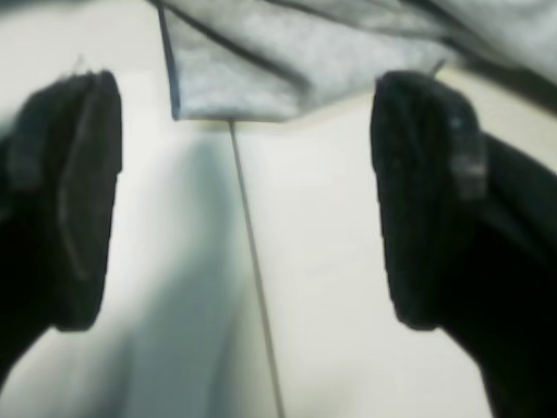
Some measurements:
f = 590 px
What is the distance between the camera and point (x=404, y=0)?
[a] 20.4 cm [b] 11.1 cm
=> a
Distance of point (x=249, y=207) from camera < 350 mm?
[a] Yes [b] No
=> a
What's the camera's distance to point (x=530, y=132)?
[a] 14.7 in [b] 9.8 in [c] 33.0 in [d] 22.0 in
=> b
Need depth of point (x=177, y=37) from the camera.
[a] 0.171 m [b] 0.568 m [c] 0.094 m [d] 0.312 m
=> a
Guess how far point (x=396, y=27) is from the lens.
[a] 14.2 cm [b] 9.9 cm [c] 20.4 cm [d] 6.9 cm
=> c
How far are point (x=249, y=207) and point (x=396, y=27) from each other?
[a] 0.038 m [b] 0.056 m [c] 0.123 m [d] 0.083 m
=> d
